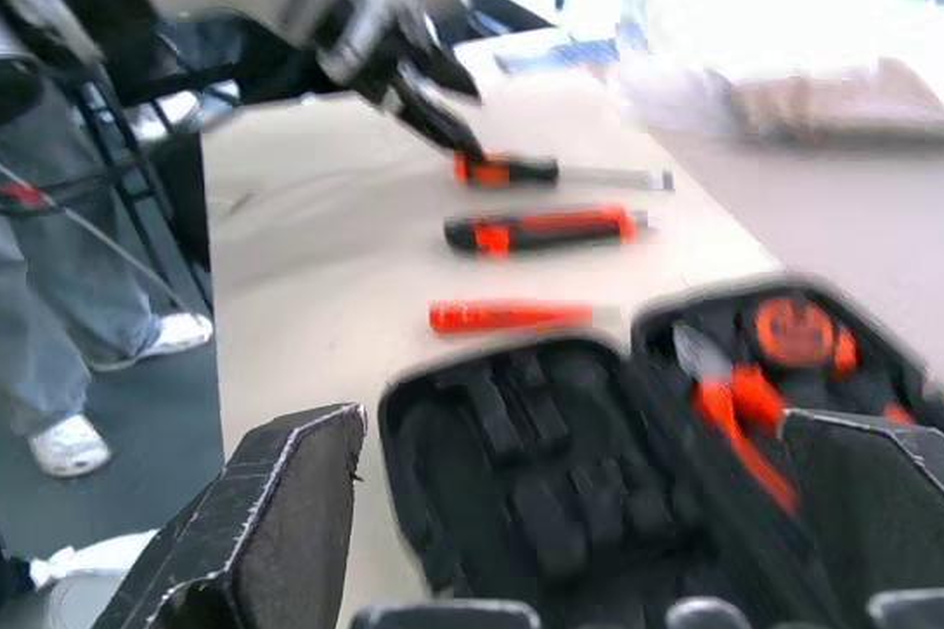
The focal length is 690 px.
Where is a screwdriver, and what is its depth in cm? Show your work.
Position in the image: (499, 168)
Edges: (454, 170), (672, 177)
Span in pixels = sqrt((672 - 454)**2 + (177 - 170)**2) = 218 px
Actual span ~ 17.9 cm
Distance from the camera = focal length * actual span / span in pixels = 690 * 17.9 / 218 = 56.7 cm
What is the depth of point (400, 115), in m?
0.49
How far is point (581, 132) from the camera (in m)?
0.62
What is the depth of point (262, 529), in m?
0.06
